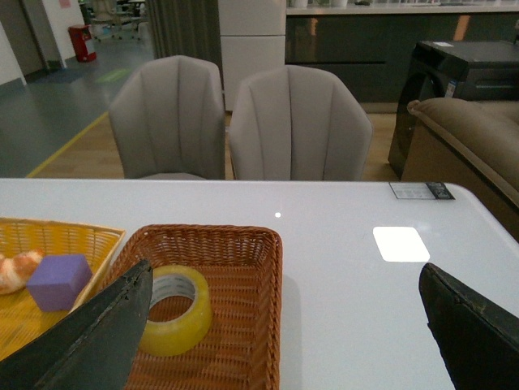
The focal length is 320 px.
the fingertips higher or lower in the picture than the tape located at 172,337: higher
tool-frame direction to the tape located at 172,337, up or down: down
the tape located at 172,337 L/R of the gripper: left
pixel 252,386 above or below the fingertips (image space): below
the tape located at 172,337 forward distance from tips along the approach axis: 0.179 m
